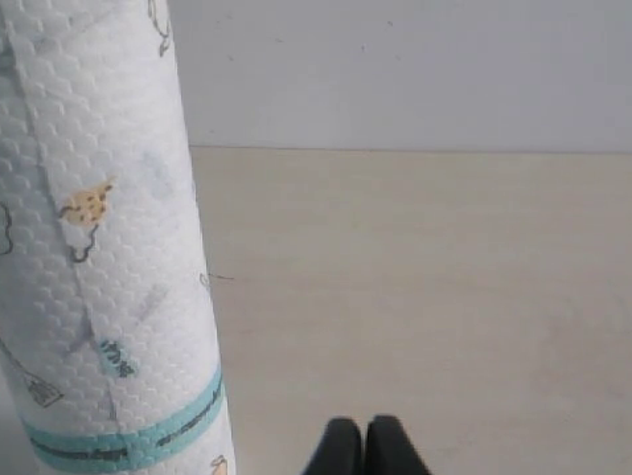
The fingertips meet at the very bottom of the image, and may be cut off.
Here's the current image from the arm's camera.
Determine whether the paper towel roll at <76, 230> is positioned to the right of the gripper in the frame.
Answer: no
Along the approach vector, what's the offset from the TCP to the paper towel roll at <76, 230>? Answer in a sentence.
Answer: The gripper's remaining advance to be level with the paper towel roll at <76, 230> is 9.5 cm.
